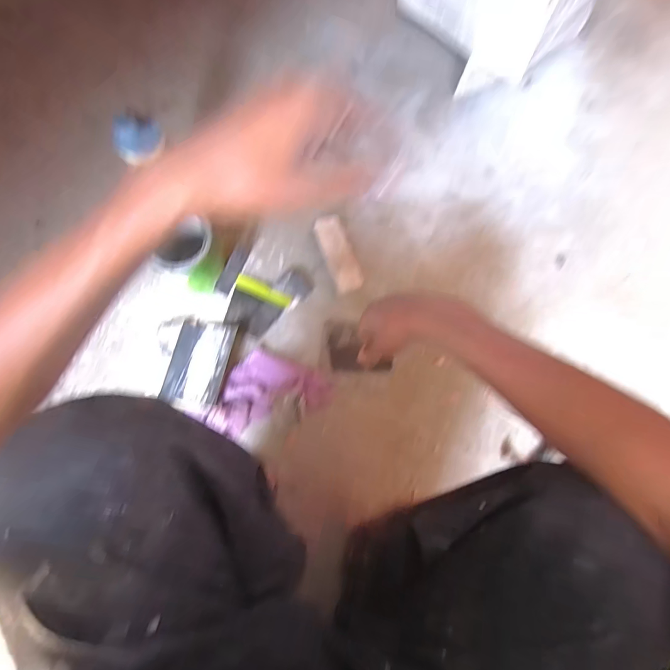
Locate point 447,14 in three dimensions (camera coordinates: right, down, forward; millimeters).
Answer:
(189, -536, 645)

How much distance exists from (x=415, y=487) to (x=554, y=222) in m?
0.546

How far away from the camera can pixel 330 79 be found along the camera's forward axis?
2.677 feet

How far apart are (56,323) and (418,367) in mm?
539

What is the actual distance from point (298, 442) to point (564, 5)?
0.776m

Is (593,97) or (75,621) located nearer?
(75,621)

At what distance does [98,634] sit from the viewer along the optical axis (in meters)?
0.217

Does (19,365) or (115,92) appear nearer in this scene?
(19,365)

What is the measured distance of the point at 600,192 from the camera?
28.88 inches

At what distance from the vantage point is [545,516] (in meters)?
0.248

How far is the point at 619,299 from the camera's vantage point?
70.0cm

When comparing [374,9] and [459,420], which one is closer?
[459,420]

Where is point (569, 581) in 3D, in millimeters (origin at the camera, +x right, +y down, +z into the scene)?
(137, 144, 225)

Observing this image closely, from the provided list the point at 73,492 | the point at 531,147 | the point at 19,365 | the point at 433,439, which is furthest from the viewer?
the point at 531,147

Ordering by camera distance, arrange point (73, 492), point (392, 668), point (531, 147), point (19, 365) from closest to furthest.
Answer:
point (73, 492)
point (19, 365)
point (392, 668)
point (531, 147)

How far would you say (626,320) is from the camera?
694 mm

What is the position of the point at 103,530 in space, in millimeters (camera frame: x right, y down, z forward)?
(-119, 101, 199)

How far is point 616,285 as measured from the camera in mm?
700

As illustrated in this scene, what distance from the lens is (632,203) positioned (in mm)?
722

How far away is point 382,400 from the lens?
0.665 m

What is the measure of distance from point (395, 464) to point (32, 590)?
0.522 metres

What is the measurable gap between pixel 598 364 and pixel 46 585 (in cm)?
77.2

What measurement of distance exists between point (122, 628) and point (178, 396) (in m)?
0.458
